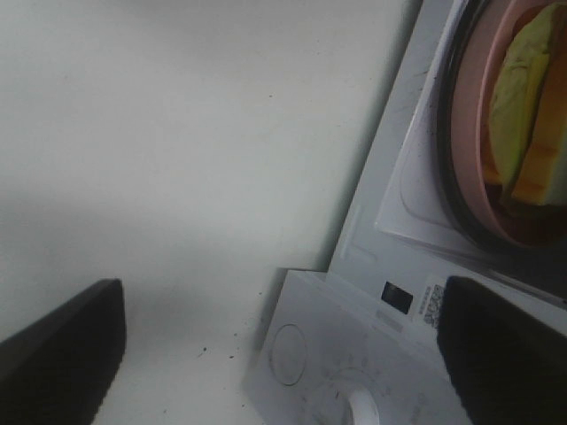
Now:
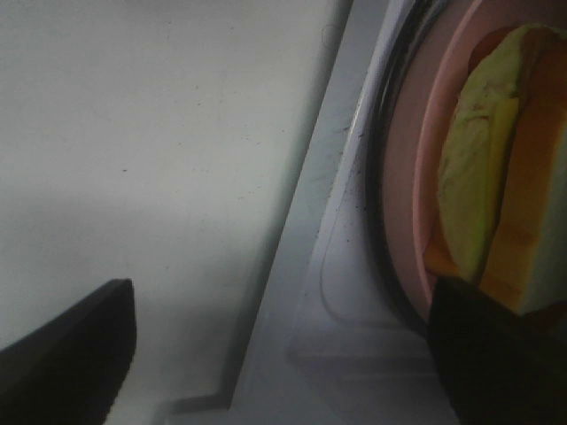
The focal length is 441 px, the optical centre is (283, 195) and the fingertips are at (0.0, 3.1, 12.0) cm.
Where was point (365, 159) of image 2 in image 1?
[437, 96]
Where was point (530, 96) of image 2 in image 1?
[558, 53]
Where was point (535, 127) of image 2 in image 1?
[561, 74]
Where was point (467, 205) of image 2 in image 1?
[509, 131]
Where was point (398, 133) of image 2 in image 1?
[467, 71]
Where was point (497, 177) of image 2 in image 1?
[531, 112]
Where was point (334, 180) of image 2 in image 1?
[415, 108]
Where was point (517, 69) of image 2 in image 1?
[549, 34]
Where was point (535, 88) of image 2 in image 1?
[562, 47]
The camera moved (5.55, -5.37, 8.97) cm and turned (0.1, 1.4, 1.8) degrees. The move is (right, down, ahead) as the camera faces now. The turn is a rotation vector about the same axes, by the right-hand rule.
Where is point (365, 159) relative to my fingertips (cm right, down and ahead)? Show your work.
In image 1: (437, 96)
Lens distortion: small
Corrected for the turn = (437, 96) rotated by (-0.1, -1.4, -1.8) degrees = (422, 93)
Parallax in y = 93 - 159 = -66 px
Pixels from centre = 93 - 195 = -102 px
Depth = (focal length * move down - pixels from centre * move ahead) / parallax = (441 * (-5.37) - (-102) * 8.97) / (-66) = (-2368.17 - (-914.94)) / (-66) = -1453.23 / (-66) = 22.0 cm
Right of the camera = (x - centre x) * depth / focal length = (365 - 283) * 22.0 / 441 = 4.1 cm
Down from the camera = (y - centre y) * depth / focal length = (159 - 195) * 22.0 / 441 = -1.8 cm
From the fingertips = (right, down, depth) - fingertips = (4.1, -1.8, 22.0) - (0.0, 3.1, 12.0) = (4.1, -4.9, 10.0) cm
If I closed now, would that point be between the fingertips? no
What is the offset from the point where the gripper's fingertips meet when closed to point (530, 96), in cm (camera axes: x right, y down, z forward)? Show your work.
In image 1: (558, 53)
Lens distortion: small
Corrected for the turn = (558, 53) rotated by (-0.1, -1.4, -1.8) degrees = (539, 48)
Parallax in y = 48 - 96 = -48 px
Pixels from centre = 48 - 195 = -147 px
Depth = (focal length * move down - pixels from centre * move ahead) / parallax = (441 * (-5.37) - (-147) * 8.97) / (-48) = (-2368.17 - (-1318.59)) / (-48) = -1049.58 / (-48) = 21.9 cm
Right of the camera ~ 12.1 cm
Down from the camera ~ -4.8 cm
From the fingertips = (right, down, depth) - fingertips = (12.1, -4.8, 21.9) - (0.0, 3.1, 12.0) = (12.1, -7.9, 9.9) cm
If I closed now, would that point be between the fingertips? no
